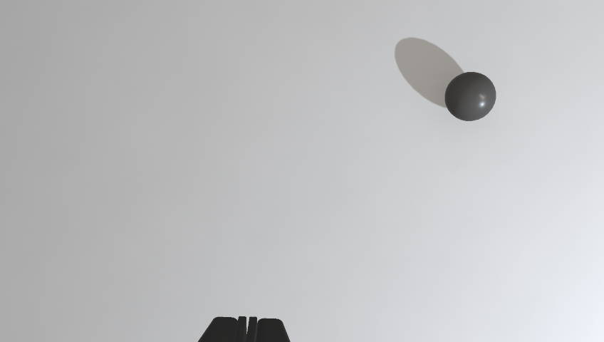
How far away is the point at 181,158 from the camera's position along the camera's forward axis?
0.351 meters

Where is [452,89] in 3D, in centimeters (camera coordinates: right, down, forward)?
(9.8, -5.3, 32.3)

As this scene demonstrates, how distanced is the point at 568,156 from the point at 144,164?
0.971ft

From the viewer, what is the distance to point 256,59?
34.8 cm

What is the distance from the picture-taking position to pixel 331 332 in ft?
1.157

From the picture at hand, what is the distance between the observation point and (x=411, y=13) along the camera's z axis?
0.346 meters

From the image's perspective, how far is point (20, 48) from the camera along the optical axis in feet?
1.148

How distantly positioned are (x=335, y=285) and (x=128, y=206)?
0.514 ft

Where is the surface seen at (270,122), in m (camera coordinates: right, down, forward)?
(-0.022, -0.034, 0.349)

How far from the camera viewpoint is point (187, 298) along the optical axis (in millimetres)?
353

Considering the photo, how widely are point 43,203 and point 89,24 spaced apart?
0.130 metres

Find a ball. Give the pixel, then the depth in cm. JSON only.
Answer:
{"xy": [470, 96], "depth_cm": 31.5}

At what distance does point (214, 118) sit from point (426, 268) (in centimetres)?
18.2

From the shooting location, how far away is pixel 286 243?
1.153 ft

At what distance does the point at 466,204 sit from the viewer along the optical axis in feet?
1.145
